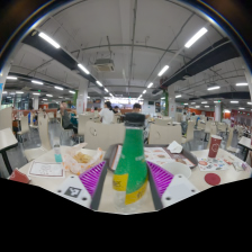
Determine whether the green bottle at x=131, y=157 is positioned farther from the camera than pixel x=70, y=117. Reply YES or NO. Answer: NO
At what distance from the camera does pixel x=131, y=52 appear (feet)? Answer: 10.9 ft
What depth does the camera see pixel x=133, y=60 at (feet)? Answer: 13.0 ft
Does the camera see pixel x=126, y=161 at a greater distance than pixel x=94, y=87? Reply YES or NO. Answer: NO
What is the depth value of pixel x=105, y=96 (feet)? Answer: 24.2 ft
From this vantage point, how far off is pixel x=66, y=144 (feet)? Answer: 8.4 ft
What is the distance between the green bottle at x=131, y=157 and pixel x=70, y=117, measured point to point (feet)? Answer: 9.7 ft
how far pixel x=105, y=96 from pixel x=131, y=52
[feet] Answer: 14.9 ft
